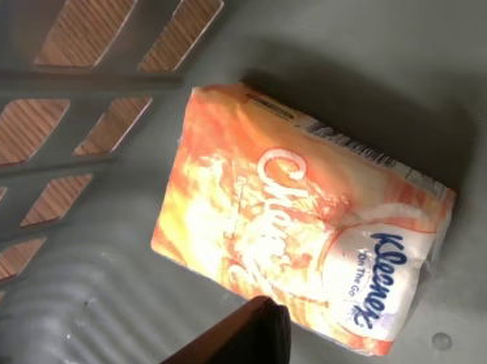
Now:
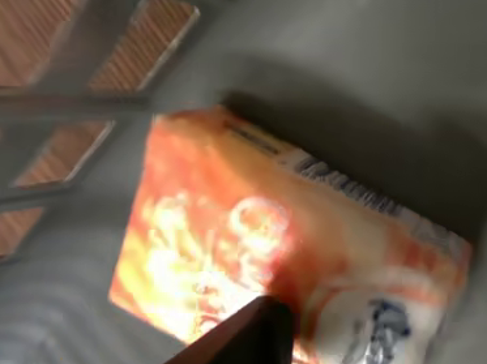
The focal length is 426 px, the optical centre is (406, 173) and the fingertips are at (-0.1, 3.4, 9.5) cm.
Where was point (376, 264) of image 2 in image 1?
[376, 202]
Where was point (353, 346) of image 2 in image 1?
[359, 275]
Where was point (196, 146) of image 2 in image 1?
[228, 111]
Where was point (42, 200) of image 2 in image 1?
[92, 167]
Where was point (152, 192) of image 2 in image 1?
[190, 151]
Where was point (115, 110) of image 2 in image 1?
[155, 88]
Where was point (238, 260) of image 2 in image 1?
[261, 206]
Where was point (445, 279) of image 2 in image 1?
[433, 213]
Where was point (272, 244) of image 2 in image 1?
[290, 190]
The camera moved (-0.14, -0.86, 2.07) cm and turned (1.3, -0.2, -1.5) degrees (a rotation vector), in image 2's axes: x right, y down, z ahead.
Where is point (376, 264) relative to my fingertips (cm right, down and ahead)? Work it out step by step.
Match in image 1: (376, 202)
Lens distortion: small
Without the rotation = (376, 202) rotated by (-1.3, 0.2, 1.5) degrees = (377, 211)
Parallax in y = 211 − 264 = -53 px
Pixels from centre = 211 − 173 = 38 px
Depth = (focal length × move down − pixels from centre × move ahead) / parallax = (426 × (-0.86) − 38 × 2.07) / (-53) = (-366.36 − 78.66) / (-53) = -445.02 / (-53) = 8.4 cm
Right of the camera = (x − centre x) × depth / focal length = (376 − 406) × 8.4 / 426 = -0.6 cm
Down from the camera = (y − centre y) × depth / focal length = (264 − 173) × 8.4 / 426 = 1.8 cm
From the fingertips = (right, down, depth) − fingertips = (-0.6, 1.8, 8.4) − (-0.1, 3.4, 9.5) = (-0.5, -1.6, -1.1) cm
Between the fingers? no
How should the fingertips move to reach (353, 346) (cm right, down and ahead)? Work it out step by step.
Match in image 1: (359, 275)
Lens distortion: small
Without the rotation = (359, 275) rotated by (-1.3, 0.2, 1.5) degrees = (357, 284)
Parallax in y = 284 − 346 = -62 px
Pixels from centre = 284 − 173 = 111 px
Depth = (focal length × move down − pixels from centre × move ahead) / parallax = (426 × (-0.86) − 111 × 2.07) / (-62) = (-366.36 − 229.77) / (-62) = -596.13 / (-62) = 9.6 cm
Right of the camera = (x − centre x) × depth / focal length = (353 − 406) × 9.6 / 426 = -1.2 cm
Down from the camera = (y − centre y) × depth / focal length = (346 − 173) × 9.6 / 426 = 3.9 cm
From the fingertips = (right, down, depth) − fingertips = (-1.2, 3.9, 9.6) − (-0.1, 3.4, 9.5) = (-1.1, 0.5, 0.1) cm
Between the fingers? yes
